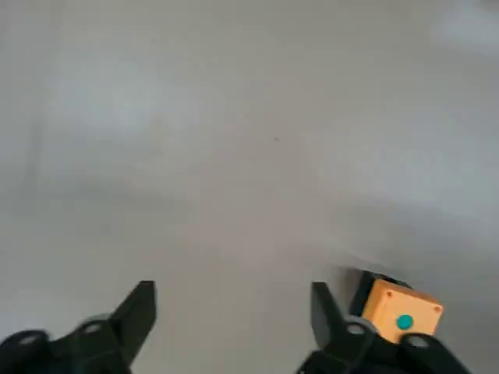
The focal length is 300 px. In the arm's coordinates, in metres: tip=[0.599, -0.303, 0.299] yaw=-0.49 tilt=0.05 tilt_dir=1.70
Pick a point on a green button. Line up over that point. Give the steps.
Green button: at (404, 322)
Going straight down, the gripper lands at: (254, 207)
Gap right in the image ≈ 0.192 m
Gap up in the image ≈ -0.135 m
Image right, in the arm's axes = (cos(yaw), sin(yaw)) = (cos(-0.49), sin(-0.49)) = (0.882, -0.471)
Image up, in the arm's axes = (-sin(yaw), cos(yaw)) = (0.471, 0.882)
Move = gap right × image right + gap up × image up = 0.192 × (0.882, -0.471) + (-0.135) × (0.471, 0.882) = (0.106, -0.210) m
Target = tip + move = (0.599, -0.303) + (0.106, -0.210) = (0.705, -0.513) m
Length of the move = √(0.106² + (-0.210)²) = 0.235 m
Lined up already (within 0.02 m)? 0.235 ≥ 0.02, so no
